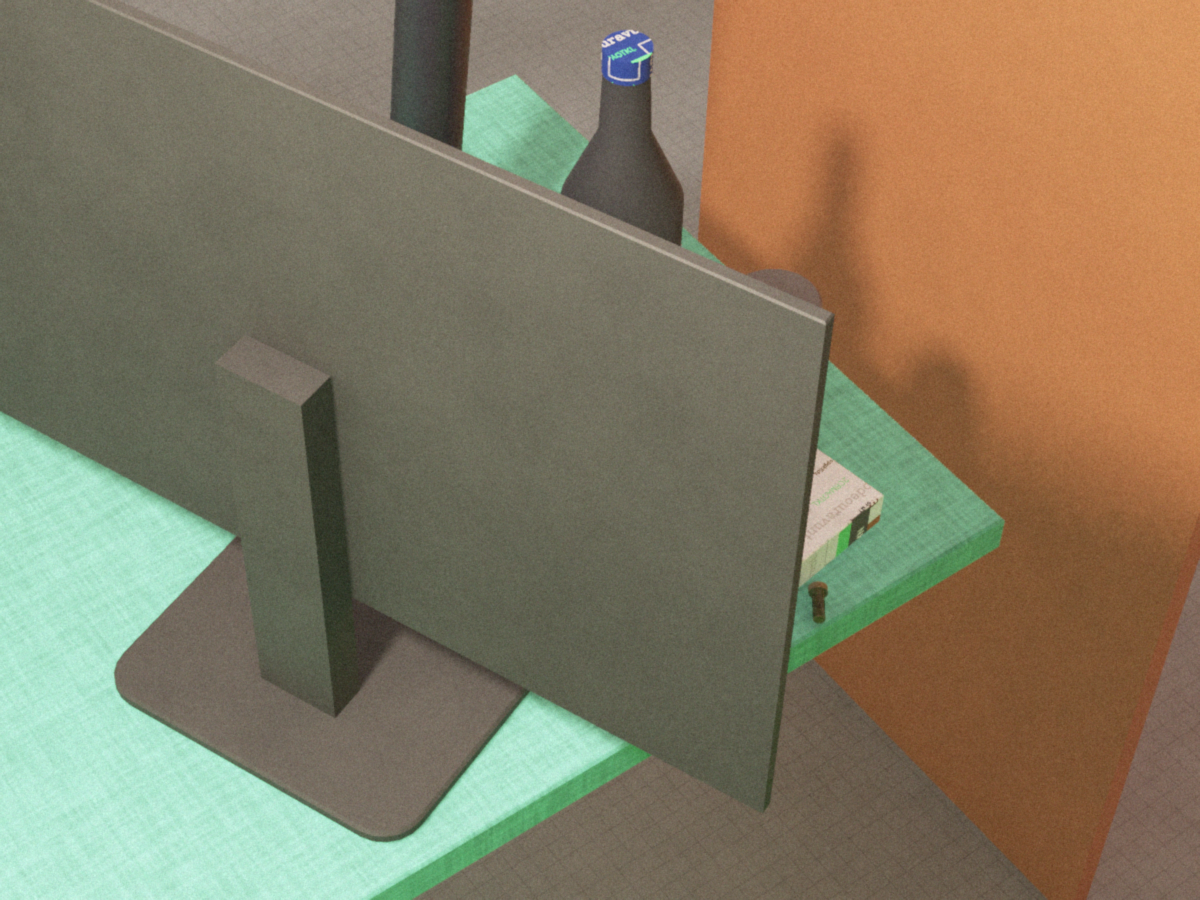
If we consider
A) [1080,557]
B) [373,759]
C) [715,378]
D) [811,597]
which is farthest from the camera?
[1080,557]

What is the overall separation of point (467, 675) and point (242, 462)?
231 millimetres

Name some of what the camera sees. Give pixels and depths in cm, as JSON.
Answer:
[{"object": "monitor", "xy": [398, 423], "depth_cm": 118.6}]

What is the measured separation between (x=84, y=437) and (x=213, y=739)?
195 millimetres

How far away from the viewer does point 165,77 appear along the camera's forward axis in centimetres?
110.6

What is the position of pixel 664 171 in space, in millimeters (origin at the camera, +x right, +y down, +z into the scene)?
(39, -168, 1402)

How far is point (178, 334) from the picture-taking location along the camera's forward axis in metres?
1.248

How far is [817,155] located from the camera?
188.1cm

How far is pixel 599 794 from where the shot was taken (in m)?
2.168

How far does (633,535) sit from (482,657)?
189 millimetres

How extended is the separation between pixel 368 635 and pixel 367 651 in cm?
1.2

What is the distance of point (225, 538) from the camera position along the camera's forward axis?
4.855 ft

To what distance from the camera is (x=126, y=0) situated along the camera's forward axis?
9.713 feet

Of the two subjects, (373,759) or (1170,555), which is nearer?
(373,759)

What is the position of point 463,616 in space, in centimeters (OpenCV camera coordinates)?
(-7.5, 9.1, 127.3)

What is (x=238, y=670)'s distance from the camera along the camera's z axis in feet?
4.586

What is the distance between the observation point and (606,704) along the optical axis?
125.0cm

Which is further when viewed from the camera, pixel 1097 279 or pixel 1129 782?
pixel 1129 782
